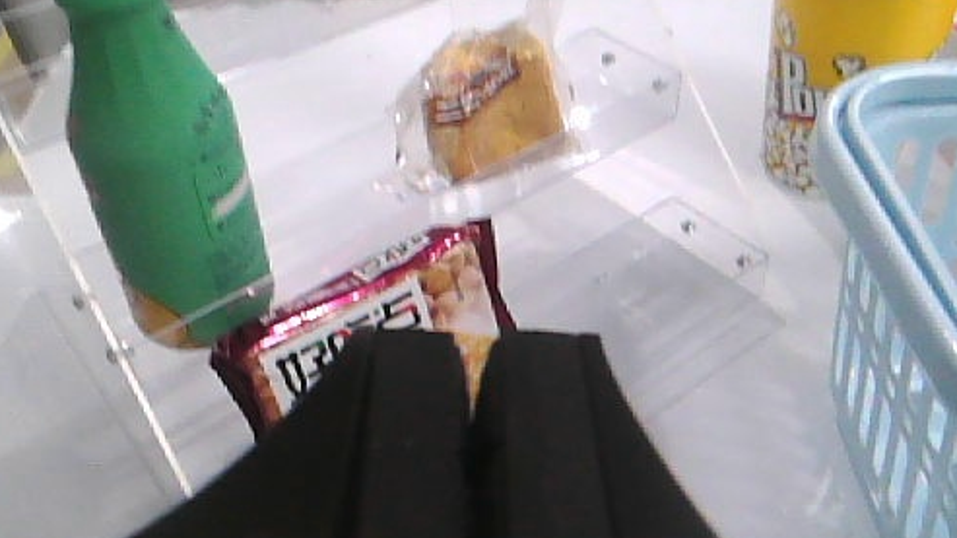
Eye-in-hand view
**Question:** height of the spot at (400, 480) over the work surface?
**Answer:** Roughly 35.1 cm

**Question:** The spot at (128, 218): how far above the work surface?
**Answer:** Roughly 18.2 cm

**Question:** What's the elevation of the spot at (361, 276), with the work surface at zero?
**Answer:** Roughly 12.5 cm

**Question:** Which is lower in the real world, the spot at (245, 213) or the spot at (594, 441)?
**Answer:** The spot at (245, 213)

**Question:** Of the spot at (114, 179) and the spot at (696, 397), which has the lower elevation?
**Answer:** The spot at (696, 397)

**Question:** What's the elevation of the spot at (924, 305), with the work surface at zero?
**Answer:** Roughly 18.7 cm

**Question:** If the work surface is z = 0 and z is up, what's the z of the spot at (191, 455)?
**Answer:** Roughly 0.0 cm

